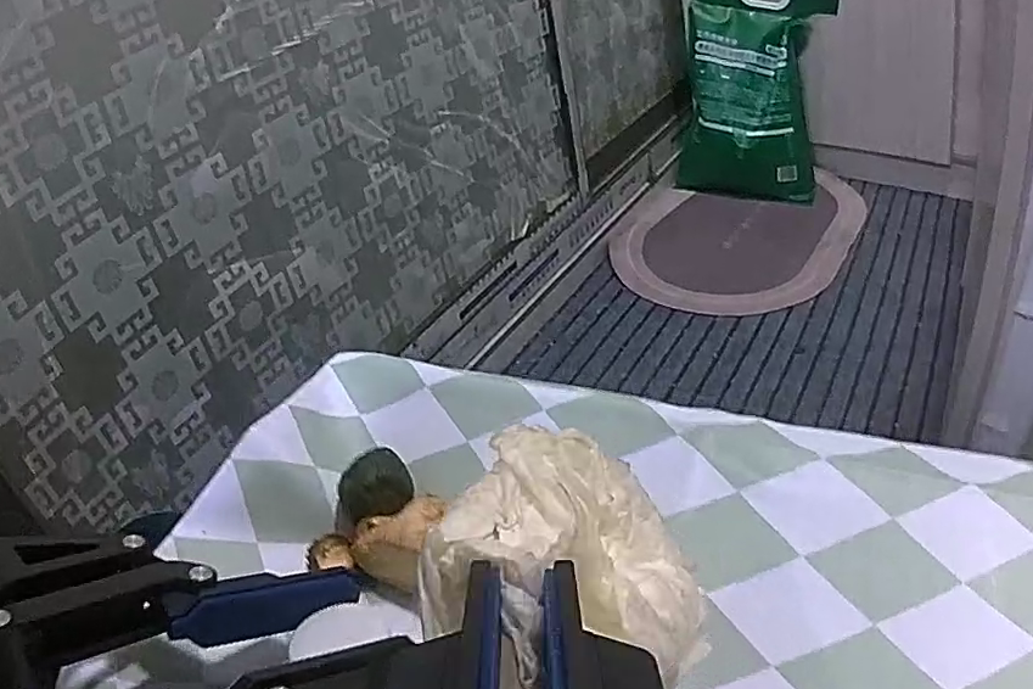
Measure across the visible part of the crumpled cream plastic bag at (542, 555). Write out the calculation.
Real size: about 5.4 cm
Edge pixels: (450, 504), (700, 643)
Apparent size = sqrt((700 - 450)^2 + (643 - 504)^2) = 286 px
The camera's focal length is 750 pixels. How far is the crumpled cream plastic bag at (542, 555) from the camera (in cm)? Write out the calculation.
Distance from the camera = focal length * real size / apparent size = 750 * 5.4 / 286 = 14.2 cm
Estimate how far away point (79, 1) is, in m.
0.448
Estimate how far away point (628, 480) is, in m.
0.147
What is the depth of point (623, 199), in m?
1.272
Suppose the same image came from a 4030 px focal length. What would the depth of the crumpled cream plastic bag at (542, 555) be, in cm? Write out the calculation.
Distance from the camera = focal length * real size / apparent size = 4030 * 5.4 / 286 = 76.1 cm
